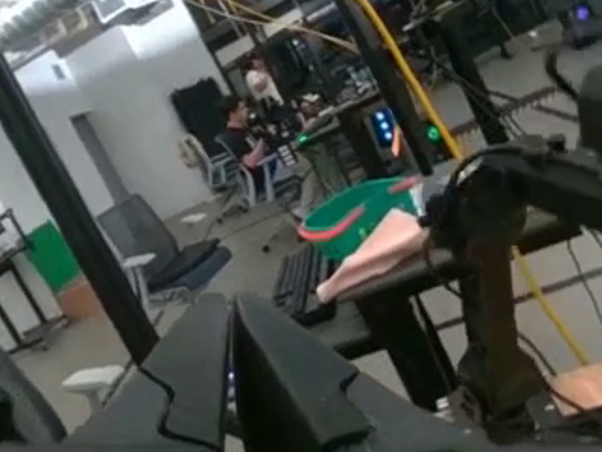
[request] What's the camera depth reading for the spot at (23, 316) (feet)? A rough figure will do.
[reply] 16 feet
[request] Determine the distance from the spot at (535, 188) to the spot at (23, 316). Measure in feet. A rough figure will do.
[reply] 17 feet
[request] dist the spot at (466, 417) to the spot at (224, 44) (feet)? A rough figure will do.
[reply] 16 feet
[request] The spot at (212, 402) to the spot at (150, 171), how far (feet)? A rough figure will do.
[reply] 18 feet
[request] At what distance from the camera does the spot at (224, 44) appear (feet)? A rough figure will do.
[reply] 17 feet
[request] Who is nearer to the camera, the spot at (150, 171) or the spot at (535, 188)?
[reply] The spot at (535, 188)
